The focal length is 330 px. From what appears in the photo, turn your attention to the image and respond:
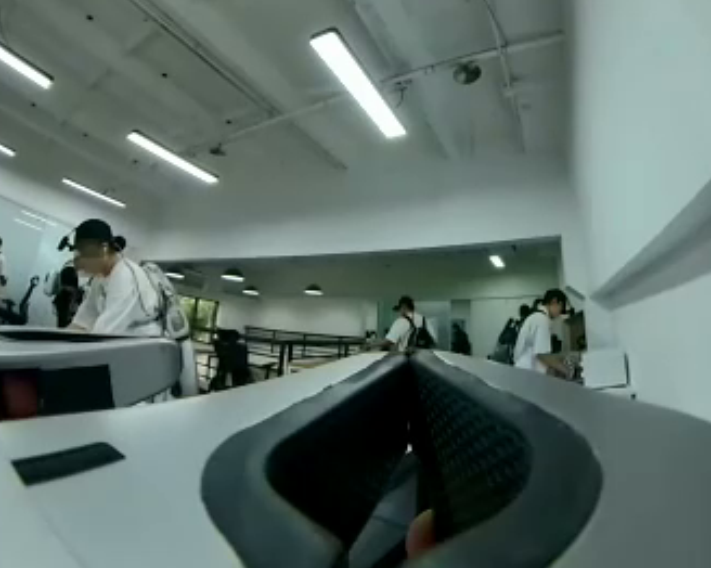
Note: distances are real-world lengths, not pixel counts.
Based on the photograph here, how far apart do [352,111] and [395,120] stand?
91.4cm

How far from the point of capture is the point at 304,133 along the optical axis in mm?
3456

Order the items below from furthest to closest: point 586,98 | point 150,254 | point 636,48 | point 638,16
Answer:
point 150,254
point 586,98
point 636,48
point 638,16

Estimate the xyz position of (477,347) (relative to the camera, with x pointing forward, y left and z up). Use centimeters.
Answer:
(537.1, -199.7, -113.6)

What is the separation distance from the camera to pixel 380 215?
383.5cm

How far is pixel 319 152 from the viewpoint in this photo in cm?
384.8

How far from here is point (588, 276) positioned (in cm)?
247.0

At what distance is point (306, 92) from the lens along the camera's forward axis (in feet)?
9.373

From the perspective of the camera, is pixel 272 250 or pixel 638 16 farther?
pixel 272 250

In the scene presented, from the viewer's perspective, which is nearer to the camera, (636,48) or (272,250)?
(636,48)

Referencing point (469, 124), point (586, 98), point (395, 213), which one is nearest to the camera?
point (586, 98)

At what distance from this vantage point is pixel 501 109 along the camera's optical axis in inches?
98.77

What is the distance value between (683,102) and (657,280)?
3.556 ft

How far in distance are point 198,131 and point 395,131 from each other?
303.4 centimetres

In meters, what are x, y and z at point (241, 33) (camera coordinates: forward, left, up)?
(2.171, 1.038, 1.968)

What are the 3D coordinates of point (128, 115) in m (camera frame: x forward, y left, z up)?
(3.800, 3.238, 2.069)

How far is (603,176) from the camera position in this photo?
136.9cm

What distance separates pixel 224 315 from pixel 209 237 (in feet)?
6.909

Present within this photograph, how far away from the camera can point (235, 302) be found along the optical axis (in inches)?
273.29

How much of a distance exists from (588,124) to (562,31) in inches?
28.90

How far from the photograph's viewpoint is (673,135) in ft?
1.793

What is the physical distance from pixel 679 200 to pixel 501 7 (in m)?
1.725

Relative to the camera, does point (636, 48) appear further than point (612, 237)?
No
